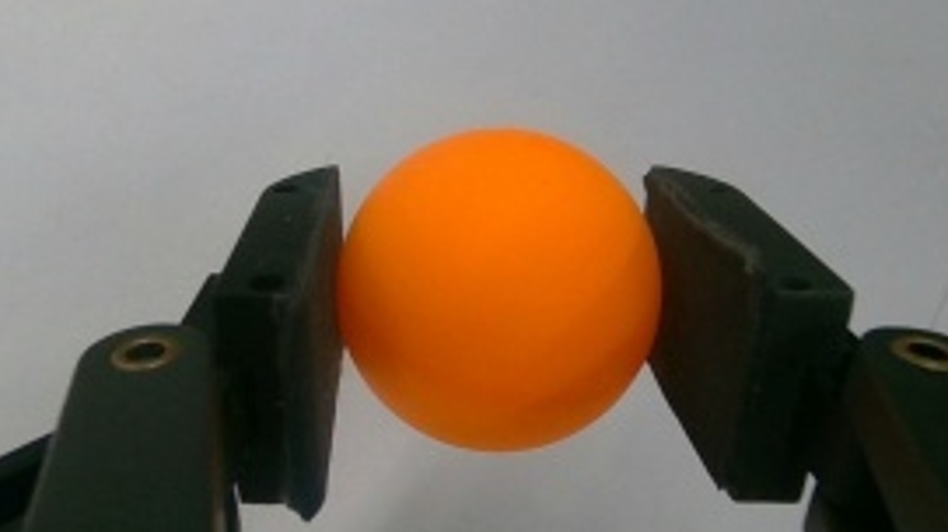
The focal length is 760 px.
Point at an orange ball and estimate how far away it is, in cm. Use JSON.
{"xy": [498, 281], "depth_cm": 9.6}
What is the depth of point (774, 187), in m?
0.227
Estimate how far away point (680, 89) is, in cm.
24.5
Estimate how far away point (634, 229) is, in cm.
10.3
